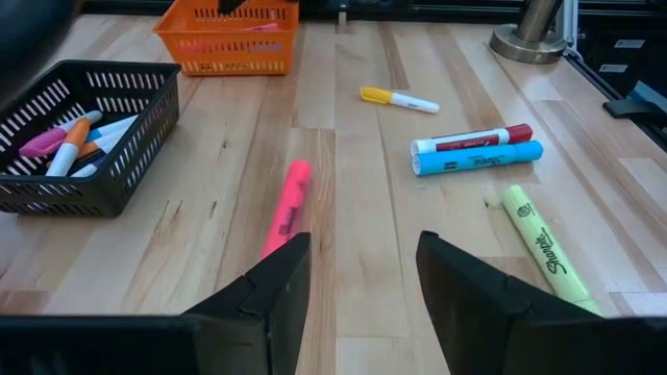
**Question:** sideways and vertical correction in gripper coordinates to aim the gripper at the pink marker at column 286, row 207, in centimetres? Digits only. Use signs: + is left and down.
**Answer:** (4.7, 4.1)

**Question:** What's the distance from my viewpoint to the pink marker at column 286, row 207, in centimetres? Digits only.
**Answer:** 24.8

